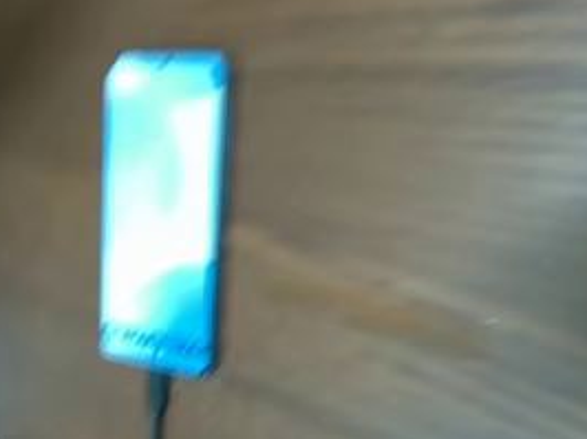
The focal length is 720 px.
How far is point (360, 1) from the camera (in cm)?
31.1
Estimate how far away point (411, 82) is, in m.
0.303
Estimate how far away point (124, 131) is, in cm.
37.0
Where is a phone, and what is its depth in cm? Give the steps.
Pixel: (166, 84)
Edge pixels: (161, 371), (168, 49)
Size in pixels = sqrt((168 - 161)^2 + (371 - 49)^2) = 322 px
Actual size ≈ 16.5 cm
Distance = focal length * actual size / size in pixels = 720 * 16.5 / 322 = 36.9 cm
